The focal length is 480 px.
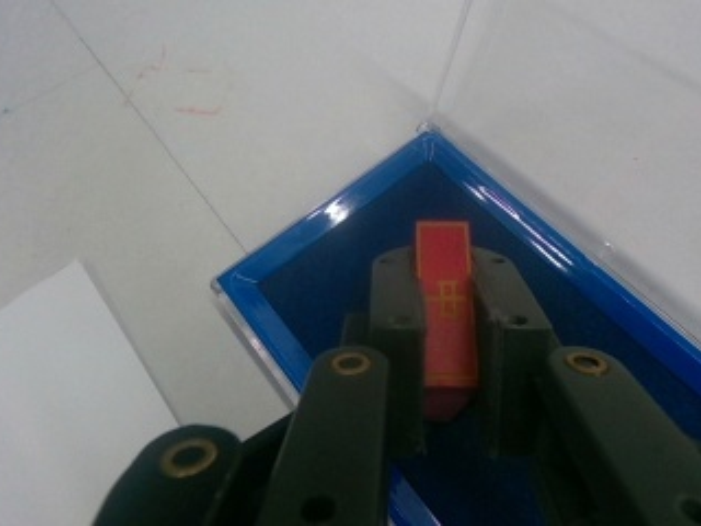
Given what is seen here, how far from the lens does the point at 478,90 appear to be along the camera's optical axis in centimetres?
18.1

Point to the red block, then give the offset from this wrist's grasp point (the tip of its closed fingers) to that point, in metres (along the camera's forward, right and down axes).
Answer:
(447, 301), offset (-0.021, -0.001, 0.001)

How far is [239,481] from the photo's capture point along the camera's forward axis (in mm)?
59

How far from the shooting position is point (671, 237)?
0.141 m

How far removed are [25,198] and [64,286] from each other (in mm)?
47

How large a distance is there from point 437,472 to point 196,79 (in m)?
0.179

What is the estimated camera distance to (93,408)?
14.5 cm

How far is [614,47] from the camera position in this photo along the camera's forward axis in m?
0.181

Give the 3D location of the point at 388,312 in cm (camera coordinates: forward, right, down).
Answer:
(8.1, 0.7, 0.8)

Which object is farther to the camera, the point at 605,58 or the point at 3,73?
the point at 3,73

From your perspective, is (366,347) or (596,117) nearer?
(366,347)

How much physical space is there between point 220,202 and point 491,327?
12.4 cm

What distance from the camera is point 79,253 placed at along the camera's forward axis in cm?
17.3

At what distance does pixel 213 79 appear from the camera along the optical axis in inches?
8.03

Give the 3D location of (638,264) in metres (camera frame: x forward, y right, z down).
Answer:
(0.139, 0.089, 0.000)

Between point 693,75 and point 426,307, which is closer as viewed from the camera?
point 426,307

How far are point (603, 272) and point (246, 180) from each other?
12.3 cm

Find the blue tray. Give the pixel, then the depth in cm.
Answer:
(305, 268), 13.8 cm

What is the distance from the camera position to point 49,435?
5.65 inches
